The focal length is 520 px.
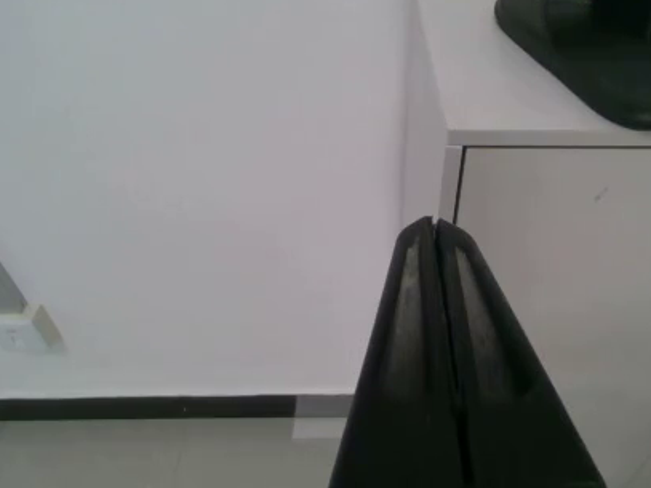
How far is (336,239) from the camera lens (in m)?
0.618

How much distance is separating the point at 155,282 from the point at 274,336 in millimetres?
172

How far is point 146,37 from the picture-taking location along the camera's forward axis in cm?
48.8

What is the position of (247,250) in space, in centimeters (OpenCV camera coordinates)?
(-9.2, 0.8, 63.8)

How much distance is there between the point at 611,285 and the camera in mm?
302

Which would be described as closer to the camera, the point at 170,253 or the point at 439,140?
the point at 439,140

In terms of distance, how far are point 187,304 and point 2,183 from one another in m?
0.242

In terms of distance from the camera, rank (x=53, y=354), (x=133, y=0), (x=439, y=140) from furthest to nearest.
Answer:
(x=53, y=354) > (x=133, y=0) > (x=439, y=140)

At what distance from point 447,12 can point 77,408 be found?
0.810 meters

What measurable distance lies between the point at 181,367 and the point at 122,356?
0.082 meters

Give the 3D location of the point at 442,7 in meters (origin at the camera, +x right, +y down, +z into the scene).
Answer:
(0.084, -0.171, 0.373)

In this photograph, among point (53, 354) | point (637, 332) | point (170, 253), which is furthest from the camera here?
point (53, 354)

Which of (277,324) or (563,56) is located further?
(277,324)

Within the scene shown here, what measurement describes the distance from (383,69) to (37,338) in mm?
569

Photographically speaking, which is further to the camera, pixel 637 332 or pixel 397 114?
pixel 397 114

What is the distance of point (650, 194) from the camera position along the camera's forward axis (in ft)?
0.843

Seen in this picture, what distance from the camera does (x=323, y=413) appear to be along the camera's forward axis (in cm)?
85.9

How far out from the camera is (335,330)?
729 mm

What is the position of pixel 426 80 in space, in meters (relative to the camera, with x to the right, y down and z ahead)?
(0.063, -0.103, 0.325)

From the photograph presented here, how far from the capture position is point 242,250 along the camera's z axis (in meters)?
0.639

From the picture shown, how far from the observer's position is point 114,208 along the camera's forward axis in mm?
611

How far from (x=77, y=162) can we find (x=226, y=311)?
252 millimetres

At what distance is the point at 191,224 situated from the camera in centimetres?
61.8
